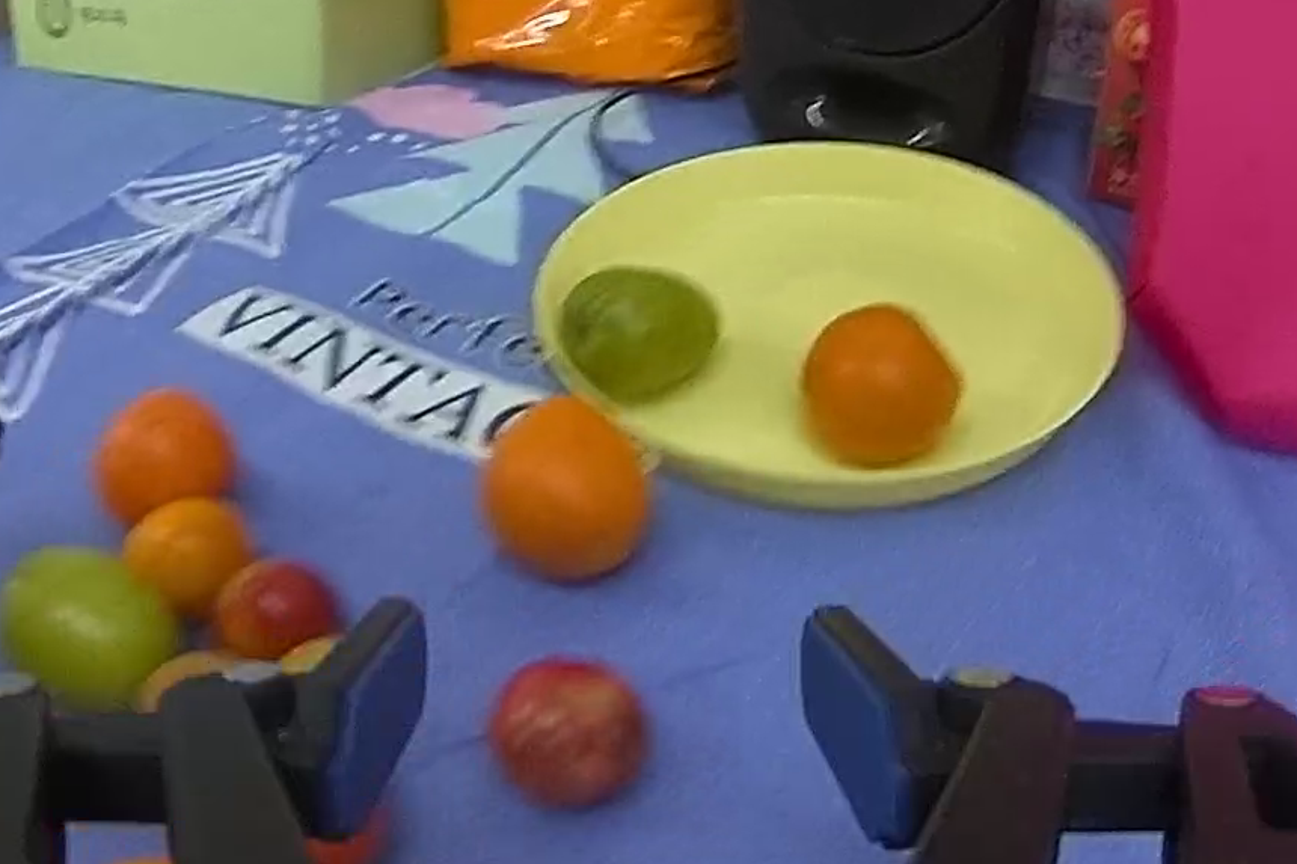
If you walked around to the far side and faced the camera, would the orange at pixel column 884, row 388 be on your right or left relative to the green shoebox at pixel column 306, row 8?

left

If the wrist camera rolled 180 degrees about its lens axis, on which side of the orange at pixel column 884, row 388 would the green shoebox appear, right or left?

right

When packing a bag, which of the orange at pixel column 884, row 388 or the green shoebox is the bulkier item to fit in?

the green shoebox

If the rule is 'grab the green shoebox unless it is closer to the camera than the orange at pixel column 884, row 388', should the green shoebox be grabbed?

yes

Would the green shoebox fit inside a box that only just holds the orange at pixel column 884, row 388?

no

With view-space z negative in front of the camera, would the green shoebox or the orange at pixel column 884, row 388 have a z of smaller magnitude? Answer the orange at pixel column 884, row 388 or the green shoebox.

the orange

